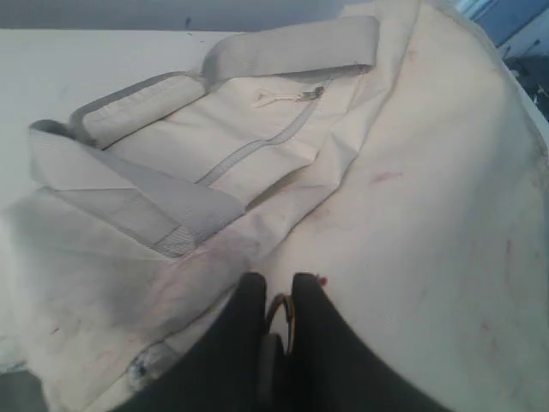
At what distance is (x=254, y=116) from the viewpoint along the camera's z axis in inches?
13.82

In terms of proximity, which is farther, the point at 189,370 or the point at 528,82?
the point at 528,82

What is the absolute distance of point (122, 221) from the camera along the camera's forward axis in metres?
0.233

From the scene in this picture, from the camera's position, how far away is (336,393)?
2.55 inches

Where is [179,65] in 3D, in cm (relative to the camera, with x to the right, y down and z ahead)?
(-8.3, -10.8, 37.7)

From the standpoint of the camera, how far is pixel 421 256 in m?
0.303

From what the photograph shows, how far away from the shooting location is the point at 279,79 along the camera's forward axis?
1.192 feet

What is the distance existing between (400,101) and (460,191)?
0.095m

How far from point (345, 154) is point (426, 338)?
0.470ft

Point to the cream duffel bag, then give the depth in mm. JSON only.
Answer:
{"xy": [429, 215], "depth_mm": 318}

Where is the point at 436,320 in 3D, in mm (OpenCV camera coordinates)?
(110, 90, 287)

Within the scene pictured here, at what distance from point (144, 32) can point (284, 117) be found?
15.0 cm

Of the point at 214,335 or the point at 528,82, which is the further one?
the point at 528,82

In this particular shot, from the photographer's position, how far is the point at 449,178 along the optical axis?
336 mm

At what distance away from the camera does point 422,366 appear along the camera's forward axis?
0.270 meters

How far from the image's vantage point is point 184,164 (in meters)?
0.293

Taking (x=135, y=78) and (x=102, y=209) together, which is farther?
(x=135, y=78)

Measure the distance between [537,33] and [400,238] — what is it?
212.8cm
